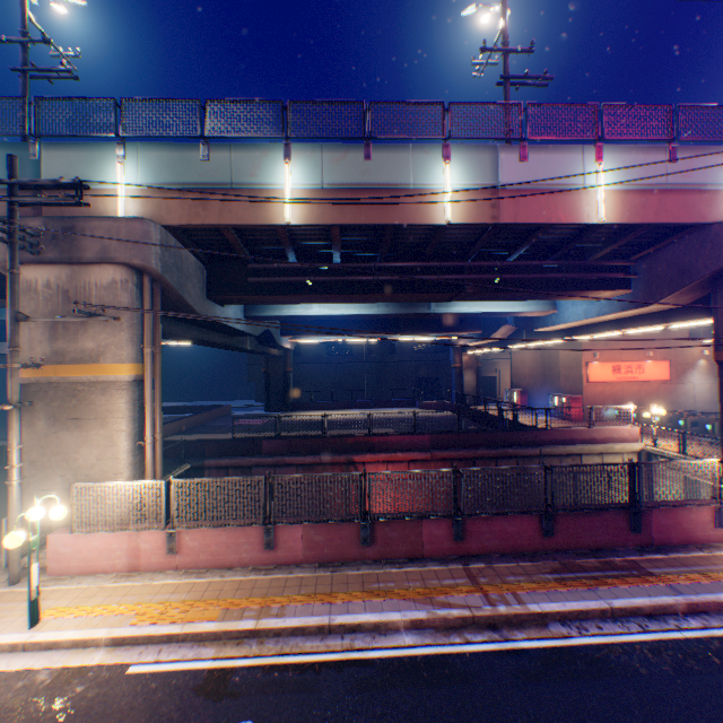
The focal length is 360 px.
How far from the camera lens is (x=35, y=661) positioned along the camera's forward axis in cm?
633

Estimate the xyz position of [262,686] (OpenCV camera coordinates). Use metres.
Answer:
(-1.57, 5.16, 5.74)

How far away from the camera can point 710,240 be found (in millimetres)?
11984

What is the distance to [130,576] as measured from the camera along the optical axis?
334 inches

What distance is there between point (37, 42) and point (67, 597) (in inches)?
635

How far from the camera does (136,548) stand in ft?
28.6

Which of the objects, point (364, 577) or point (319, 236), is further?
point (319, 236)

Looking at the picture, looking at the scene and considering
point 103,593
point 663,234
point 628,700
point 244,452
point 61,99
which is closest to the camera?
point 628,700

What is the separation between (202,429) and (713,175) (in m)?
32.0

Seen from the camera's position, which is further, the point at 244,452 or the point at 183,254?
the point at 244,452

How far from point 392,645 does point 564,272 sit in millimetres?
14767

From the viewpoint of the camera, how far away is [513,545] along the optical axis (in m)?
9.17

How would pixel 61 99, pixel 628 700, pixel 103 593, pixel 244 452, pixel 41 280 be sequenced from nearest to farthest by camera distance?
pixel 628 700 → pixel 103 593 → pixel 41 280 → pixel 61 99 → pixel 244 452

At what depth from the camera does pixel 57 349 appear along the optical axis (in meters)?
10.1

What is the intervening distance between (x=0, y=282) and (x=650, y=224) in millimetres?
23747

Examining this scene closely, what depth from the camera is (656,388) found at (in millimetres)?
28938

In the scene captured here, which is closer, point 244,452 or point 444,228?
point 444,228

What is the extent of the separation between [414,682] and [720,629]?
19.4ft

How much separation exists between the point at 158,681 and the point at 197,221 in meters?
11.0

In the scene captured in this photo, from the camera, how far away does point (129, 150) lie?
11031 mm

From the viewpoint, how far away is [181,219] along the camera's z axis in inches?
437

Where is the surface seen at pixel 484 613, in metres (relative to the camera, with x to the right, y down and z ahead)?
(2.37, 4.88, 6.98)

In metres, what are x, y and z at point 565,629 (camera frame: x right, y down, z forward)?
(3.83, 5.03, 6.78)
